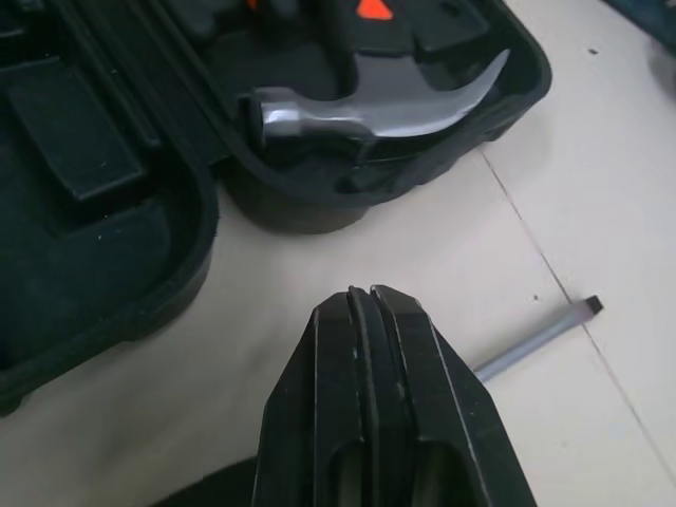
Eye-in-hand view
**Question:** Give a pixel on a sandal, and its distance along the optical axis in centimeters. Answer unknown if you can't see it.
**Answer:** unknown

